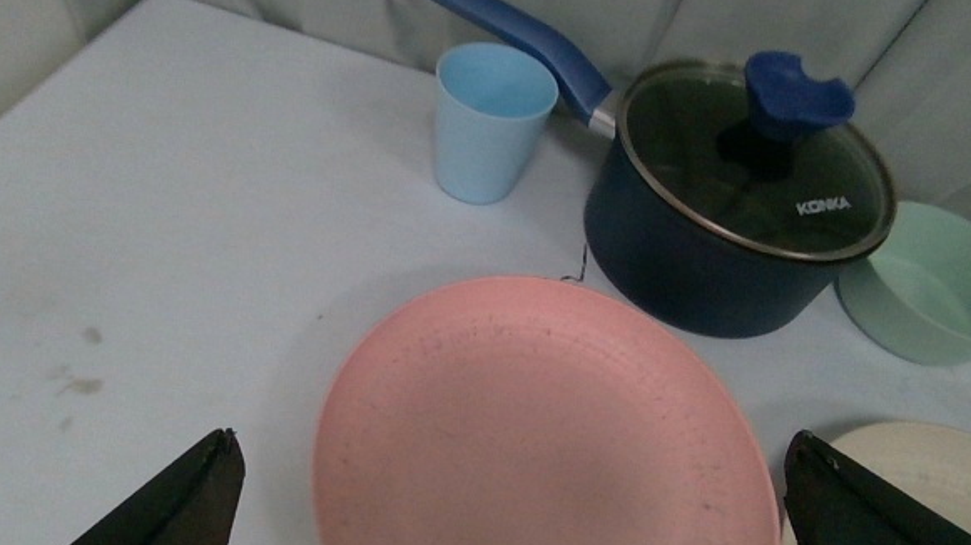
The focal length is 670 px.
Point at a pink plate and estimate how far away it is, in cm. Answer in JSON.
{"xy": [545, 504], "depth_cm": 33.0}
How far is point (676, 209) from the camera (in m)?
0.357
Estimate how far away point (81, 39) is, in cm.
49.7
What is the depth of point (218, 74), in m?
0.496
